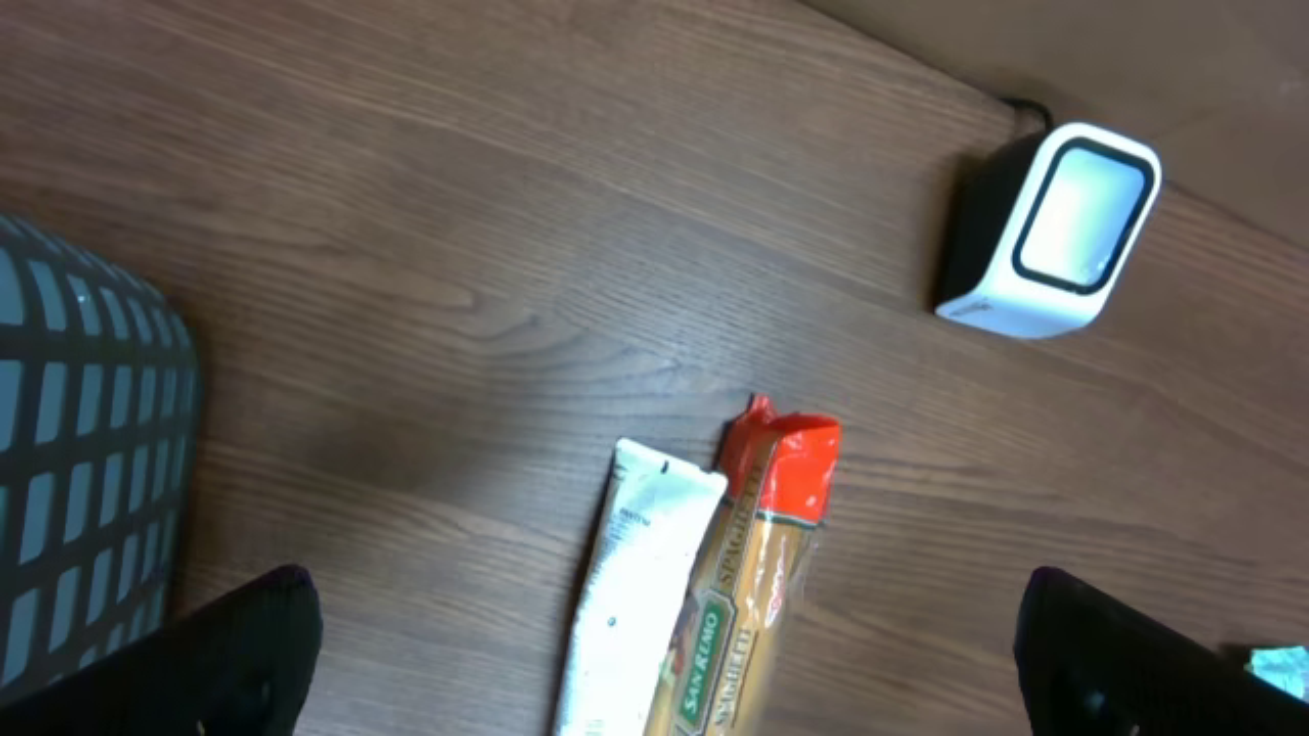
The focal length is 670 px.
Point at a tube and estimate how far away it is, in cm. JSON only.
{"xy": [661, 497], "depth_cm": 37.9}
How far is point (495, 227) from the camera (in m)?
0.394
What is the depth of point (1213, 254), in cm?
51.7
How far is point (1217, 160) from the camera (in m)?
0.469
